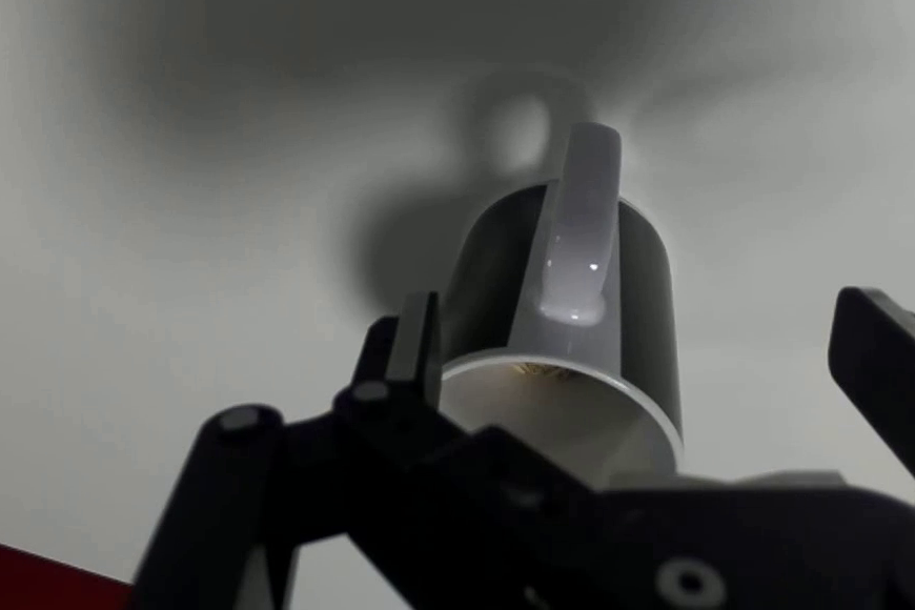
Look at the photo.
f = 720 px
Measure the width of the handle from the image. Use cm.
Answer: 1.7 centimetres
Measure the handle for me, longest side.
A) 3.0 centimetres
B) 4.3 centimetres
C) 6.1 centimetres
Answer: C) 6.1 centimetres
Estimate the distance that separates the dark mug located at (569, 356) and the handle located at (583, 227).
A) 3.5 centimetres
B) 1.8 centimetres
Answer: A) 3.5 centimetres
